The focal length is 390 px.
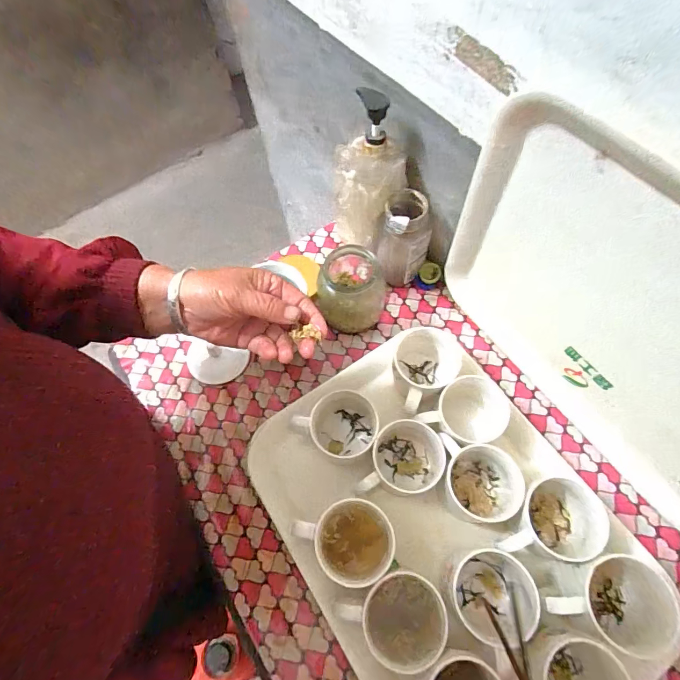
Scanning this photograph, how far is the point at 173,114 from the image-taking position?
158.0 centimetres

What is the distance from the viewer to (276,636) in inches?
16.09

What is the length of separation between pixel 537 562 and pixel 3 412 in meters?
0.55

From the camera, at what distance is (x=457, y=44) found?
345 millimetres

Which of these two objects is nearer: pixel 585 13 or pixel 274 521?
pixel 585 13

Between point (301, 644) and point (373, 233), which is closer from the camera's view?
point (301, 644)

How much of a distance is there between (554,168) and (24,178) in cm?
178.9

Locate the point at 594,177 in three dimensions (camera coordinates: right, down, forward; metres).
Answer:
(0.203, -0.130, 0.308)

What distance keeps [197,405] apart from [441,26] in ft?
1.63

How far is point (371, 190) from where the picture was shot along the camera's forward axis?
1.548 feet

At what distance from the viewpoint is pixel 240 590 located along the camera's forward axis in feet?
1.40

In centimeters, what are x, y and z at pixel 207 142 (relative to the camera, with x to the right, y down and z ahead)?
(-57.3, -85.0, 165.9)

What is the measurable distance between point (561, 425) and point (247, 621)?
43.3 cm

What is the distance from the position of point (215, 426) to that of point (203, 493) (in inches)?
3.27

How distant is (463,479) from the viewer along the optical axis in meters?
0.46

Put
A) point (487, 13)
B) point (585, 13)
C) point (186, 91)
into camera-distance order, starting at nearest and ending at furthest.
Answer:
point (585, 13) → point (487, 13) → point (186, 91)

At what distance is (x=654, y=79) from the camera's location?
244 millimetres

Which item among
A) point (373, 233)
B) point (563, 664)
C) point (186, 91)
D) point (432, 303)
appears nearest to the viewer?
point (563, 664)

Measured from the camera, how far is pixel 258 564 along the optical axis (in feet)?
1.44

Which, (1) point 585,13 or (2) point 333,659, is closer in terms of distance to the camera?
(1) point 585,13

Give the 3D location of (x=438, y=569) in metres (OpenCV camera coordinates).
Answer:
(0.109, 0.253, 0.424)

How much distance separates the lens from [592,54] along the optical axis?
26.2 centimetres

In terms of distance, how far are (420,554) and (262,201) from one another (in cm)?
146.9
